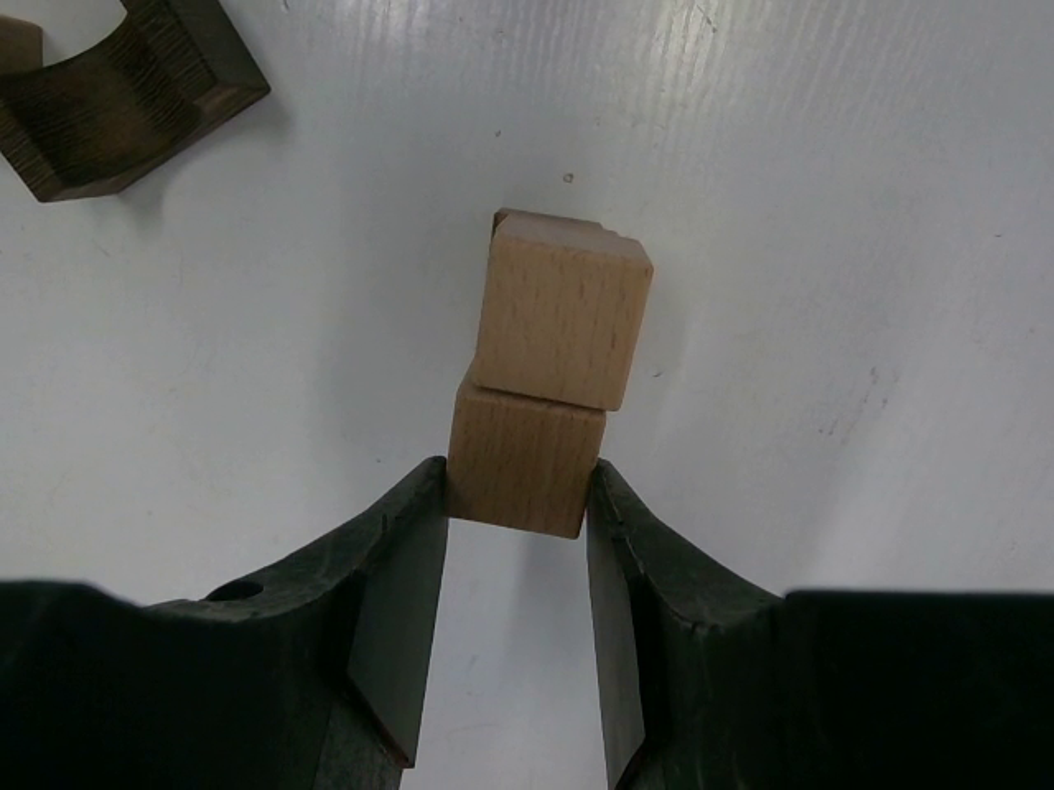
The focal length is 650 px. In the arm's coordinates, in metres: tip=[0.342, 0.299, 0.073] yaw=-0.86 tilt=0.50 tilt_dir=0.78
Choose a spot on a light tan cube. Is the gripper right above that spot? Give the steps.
Light tan cube: at (521, 466)
Spot straight below the gripper: (516, 472)
Gap right in the image ≈ 0.002 m
Gap up in the image ≈ 0.009 m
Image right, in the arm's axes = (cos(yaw), sin(yaw)) = (cos(-0.86), sin(-0.86)) = (0.652, -0.758)
Image up, in the arm's axes = (-sin(yaw), cos(yaw)) = (0.758, 0.652)
Move = gap right × image right + gap up × image up = 0.002 × (0.652, -0.758) + 0.009 × (0.758, 0.652) = (0.008, 0.004) m
Target = tip + move = (0.342, 0.299) + (0.008, 0.004) = (0.350, 0.303) m
Distance to move = √(0.008² + 0.004²) = 0.009 m
Lined up (within 0.02 m)? 0.009 < 0.02, so yes
